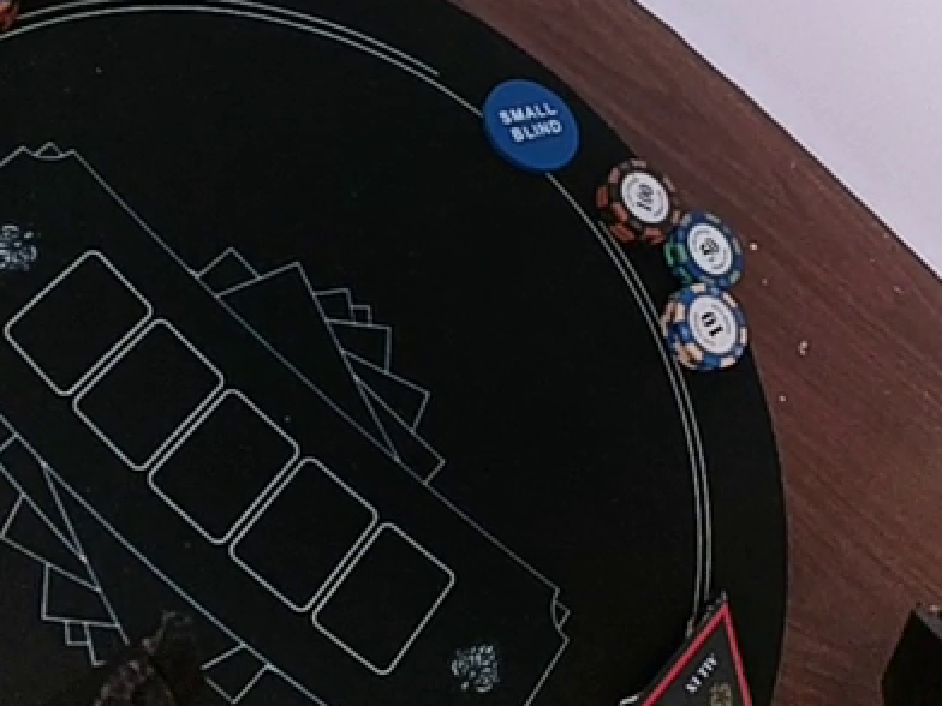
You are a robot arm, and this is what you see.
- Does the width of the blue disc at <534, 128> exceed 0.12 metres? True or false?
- false
